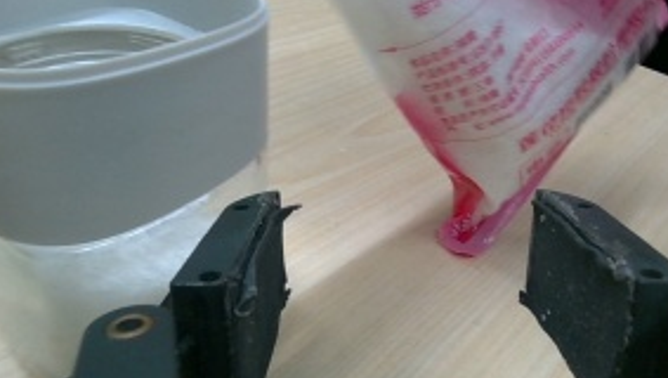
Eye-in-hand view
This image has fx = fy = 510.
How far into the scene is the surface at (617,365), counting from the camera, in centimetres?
about 6.9 cm
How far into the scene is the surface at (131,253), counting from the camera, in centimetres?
about 11.6 cm
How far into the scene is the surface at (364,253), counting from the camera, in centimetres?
about 21.1 cm
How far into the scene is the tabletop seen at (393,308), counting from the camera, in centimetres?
about 19.0 cm
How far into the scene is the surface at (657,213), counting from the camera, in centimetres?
about 25.8 cm
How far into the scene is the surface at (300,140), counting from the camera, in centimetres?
about 27.5 cm
